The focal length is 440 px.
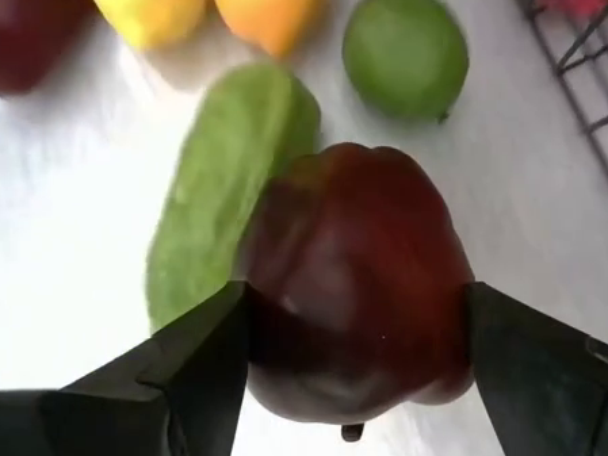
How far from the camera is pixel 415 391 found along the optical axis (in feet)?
0.318

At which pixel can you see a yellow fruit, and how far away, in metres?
[149,6], 0.168 metres

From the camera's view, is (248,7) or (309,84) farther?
(309,84)

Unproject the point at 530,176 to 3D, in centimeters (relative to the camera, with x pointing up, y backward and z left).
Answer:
(2.3, -19.0, -10.0)

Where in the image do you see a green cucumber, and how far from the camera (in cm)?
(217,196), 15.2 cm

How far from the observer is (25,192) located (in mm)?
208

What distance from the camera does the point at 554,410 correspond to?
69 millimetres

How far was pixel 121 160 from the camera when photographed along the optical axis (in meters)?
0.205

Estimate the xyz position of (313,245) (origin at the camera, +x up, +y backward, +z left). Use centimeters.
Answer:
(-0.4, -9.8, -0.2)

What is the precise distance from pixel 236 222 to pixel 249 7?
3.23 inches

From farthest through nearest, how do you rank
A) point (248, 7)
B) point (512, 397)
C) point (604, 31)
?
1. point (604, 31)
2. point (248, 7)
3. point (512, 397)

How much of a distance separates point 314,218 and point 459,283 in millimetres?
37

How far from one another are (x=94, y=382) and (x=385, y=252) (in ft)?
0.200

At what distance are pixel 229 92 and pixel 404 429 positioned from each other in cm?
15.7

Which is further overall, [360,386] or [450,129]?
[450,129]

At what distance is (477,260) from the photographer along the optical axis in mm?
190

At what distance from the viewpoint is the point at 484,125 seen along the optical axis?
192 mm

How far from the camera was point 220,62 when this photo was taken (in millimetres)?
203

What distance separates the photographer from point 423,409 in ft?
0.619
